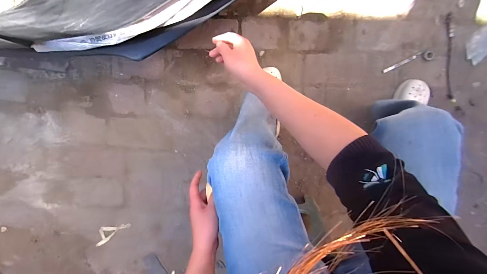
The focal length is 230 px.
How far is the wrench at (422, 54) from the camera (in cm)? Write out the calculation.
Edges: (382, 70), (434, 55)
Actual size across the line of sight: about 18.9 cm
Size in pixels = sqrt((434 - 382)^2 + (70 - 55)^2) = 54 px
Distance = focal length * actual size / size in pixels = 230 * 18.9 / 54 = 80.5 cm
